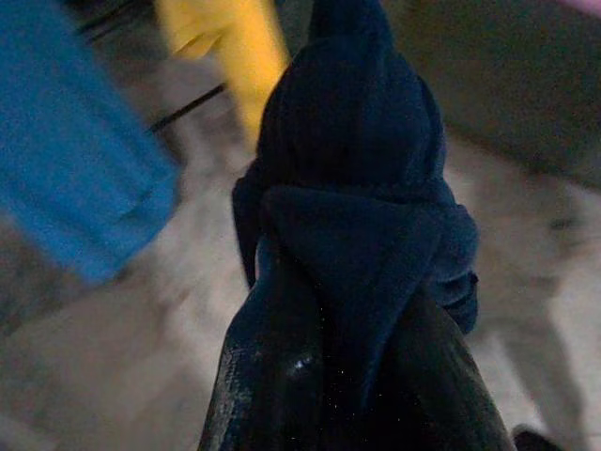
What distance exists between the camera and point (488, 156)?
3.029ft

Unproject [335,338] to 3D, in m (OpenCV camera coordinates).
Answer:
(0.005, 0.018, 0.061)

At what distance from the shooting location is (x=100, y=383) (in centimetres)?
81.2

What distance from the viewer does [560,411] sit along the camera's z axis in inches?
24.73

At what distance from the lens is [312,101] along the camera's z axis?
3.68 inches

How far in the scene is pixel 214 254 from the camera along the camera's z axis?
89.6cm

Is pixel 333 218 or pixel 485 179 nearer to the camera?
pixel 333 218

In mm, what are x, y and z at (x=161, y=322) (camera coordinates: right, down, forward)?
(-315, 222, 840)

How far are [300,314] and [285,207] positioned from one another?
25 mm

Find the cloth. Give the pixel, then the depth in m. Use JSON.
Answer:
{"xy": [357, 187], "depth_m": 0.090}

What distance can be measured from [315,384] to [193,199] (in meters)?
0.982

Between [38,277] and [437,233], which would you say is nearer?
[437,233]

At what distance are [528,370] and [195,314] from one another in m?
0.665

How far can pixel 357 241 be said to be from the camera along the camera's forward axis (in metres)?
0.067

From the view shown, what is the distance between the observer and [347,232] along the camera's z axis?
0.225 feet

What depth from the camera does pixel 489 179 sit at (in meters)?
0.895

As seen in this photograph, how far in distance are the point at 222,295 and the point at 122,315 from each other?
0.242 m
